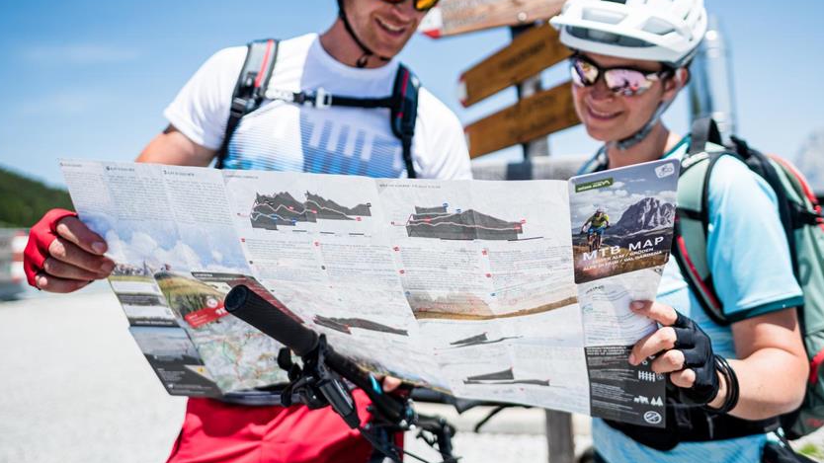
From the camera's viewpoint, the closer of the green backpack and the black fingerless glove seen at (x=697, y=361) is the black fingerless glove.
